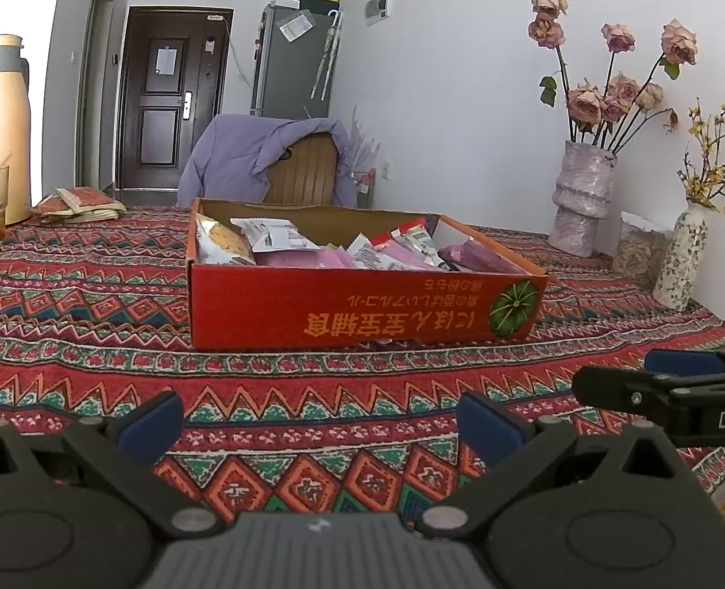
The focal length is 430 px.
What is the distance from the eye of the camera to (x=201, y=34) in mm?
3830

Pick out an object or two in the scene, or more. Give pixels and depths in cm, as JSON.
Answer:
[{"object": "yellow thermos", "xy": [1, 130], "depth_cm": 43.7}, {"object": "shallow red cardboard box", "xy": [360, 308], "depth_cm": 33.7}, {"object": "jar", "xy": [641, 251], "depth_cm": 71.2}, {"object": "purple jacket", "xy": [268, 159], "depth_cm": 125.1}]

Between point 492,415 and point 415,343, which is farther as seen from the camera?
point 415,343

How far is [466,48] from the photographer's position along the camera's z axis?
141.1cm

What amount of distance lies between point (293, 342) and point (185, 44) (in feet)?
15.786

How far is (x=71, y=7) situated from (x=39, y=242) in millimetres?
2870

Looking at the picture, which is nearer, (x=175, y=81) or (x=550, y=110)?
(x=550, y=110)

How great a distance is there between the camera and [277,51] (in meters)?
2.749

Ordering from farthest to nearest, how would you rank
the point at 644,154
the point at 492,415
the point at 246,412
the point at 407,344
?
the point at 644,154, the point at 407,344, the point at 246,412, the point at 492,415

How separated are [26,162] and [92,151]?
357.5 cm

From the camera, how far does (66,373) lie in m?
0.239

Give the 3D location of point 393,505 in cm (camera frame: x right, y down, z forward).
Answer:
(1.8, 11.0, 20.5)

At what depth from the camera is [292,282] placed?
307 millimetres

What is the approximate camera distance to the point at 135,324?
1.059 feet

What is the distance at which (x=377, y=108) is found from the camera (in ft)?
7.230

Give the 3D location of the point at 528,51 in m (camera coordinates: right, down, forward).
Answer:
(0.534, -0.746, 1.112)

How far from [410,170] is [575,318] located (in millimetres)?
1506

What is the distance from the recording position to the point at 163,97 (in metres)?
3.976
